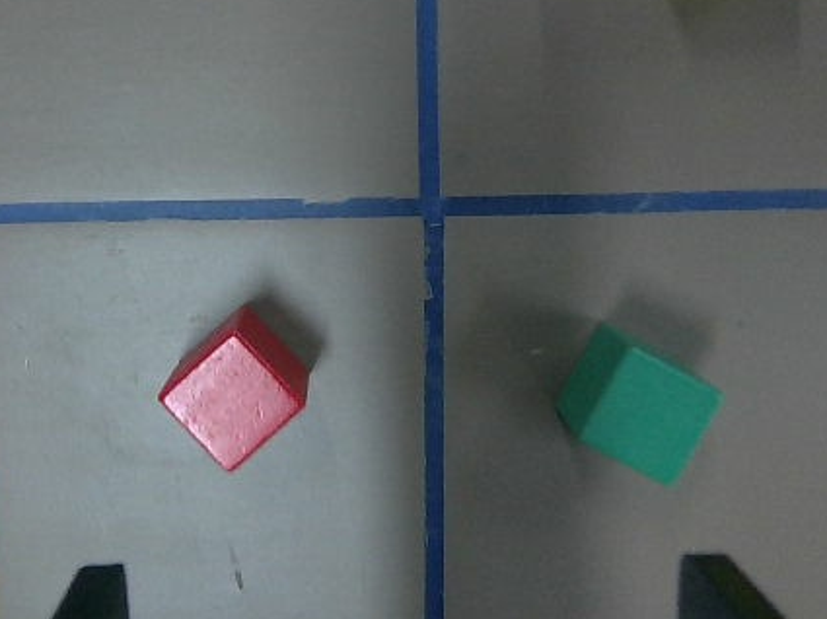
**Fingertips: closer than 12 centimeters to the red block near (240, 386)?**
No

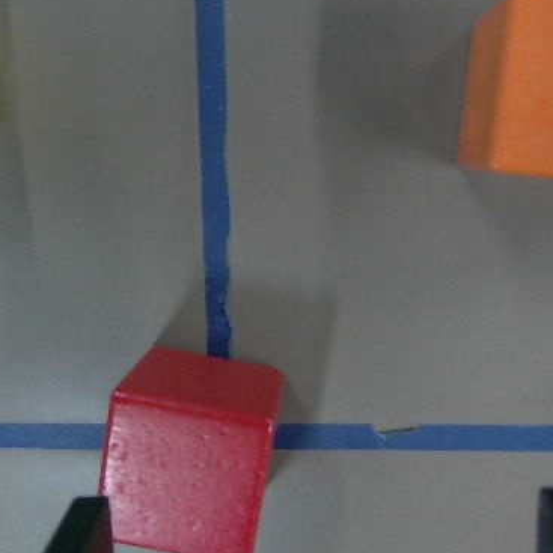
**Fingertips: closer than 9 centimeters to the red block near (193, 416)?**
Yes

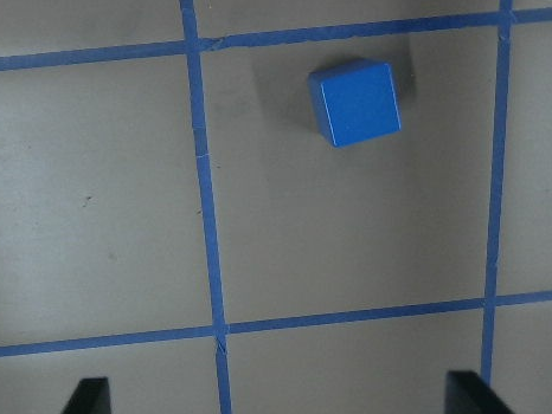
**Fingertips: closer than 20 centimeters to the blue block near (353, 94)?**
No

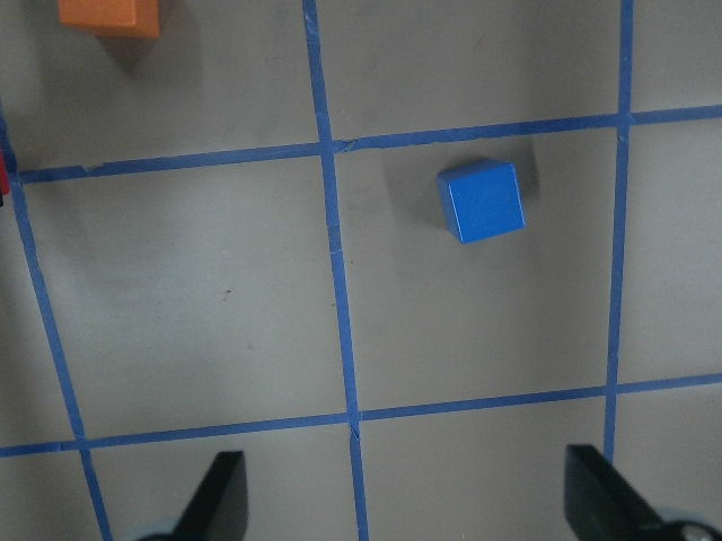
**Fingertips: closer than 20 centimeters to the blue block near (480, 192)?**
No

